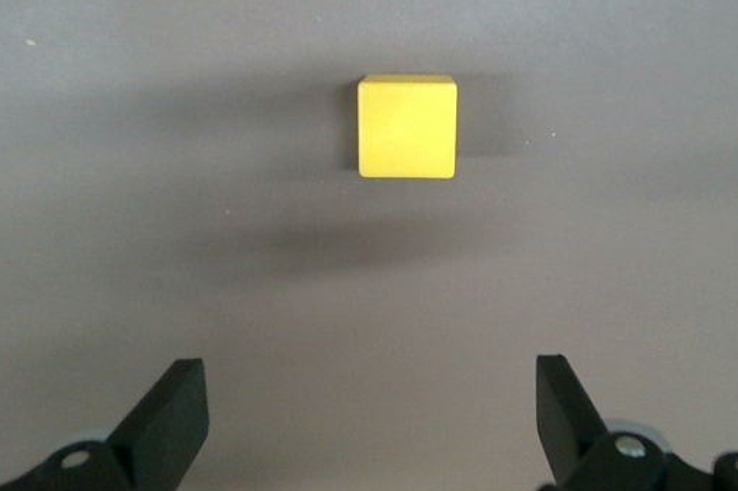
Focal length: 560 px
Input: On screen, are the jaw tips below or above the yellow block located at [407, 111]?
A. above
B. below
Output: B.
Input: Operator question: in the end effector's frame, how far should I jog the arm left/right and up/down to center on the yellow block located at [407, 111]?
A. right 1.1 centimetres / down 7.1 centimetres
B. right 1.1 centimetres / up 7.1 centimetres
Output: B.
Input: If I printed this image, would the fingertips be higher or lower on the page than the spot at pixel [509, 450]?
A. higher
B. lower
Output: A.
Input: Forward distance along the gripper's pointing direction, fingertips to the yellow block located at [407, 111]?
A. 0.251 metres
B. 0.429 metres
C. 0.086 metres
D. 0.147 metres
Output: D.
